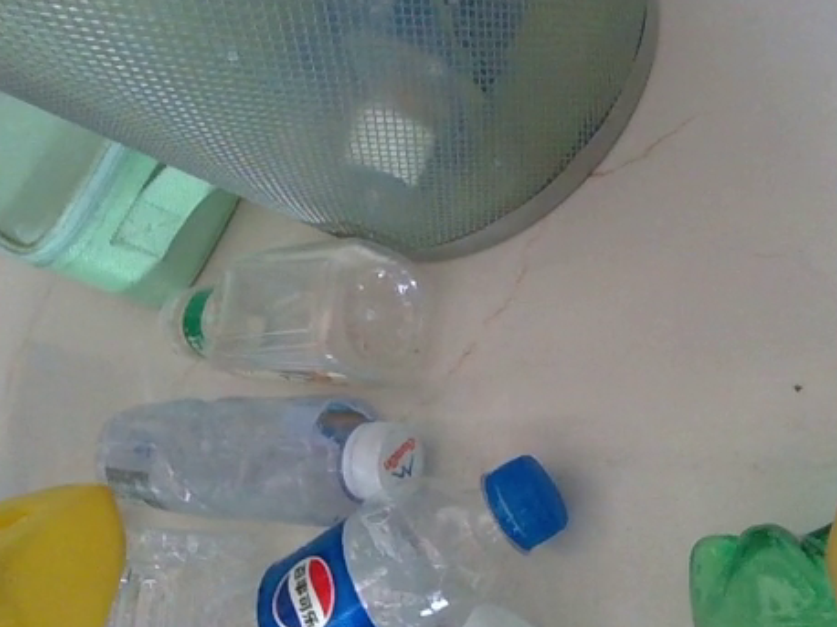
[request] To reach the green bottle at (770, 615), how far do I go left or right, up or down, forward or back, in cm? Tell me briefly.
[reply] 7.5 cm to the right, 8.7 cm down and 5.3 cm forward in the gripper frame.
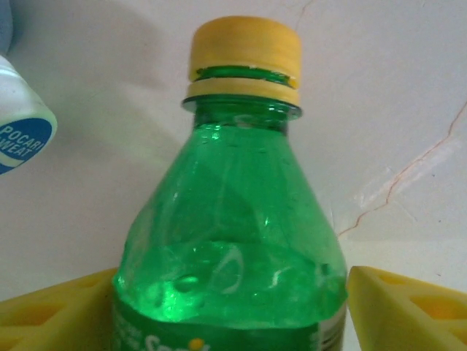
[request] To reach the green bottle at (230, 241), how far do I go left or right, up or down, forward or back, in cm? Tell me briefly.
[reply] 0.2 cm to the left, 3.2 cm up and 2.0 cm back in the gripper frame.
